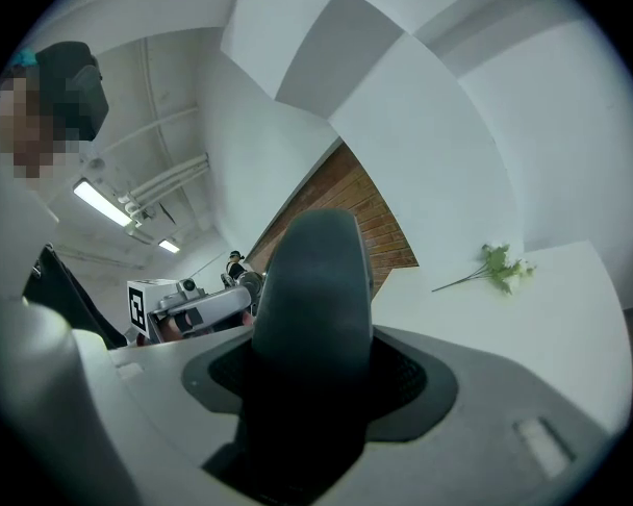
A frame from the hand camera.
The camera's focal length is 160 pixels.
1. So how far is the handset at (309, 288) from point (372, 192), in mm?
It's about 815 mm.
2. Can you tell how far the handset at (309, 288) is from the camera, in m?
It's about 0.08 m away.
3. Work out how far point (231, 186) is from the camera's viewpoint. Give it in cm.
Point (231, 186) sits about 165 cm away.
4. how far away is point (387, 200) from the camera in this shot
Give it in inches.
Estimated at 21 in.
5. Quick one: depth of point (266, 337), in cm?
7 cm.
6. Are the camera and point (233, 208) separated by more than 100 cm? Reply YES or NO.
YES
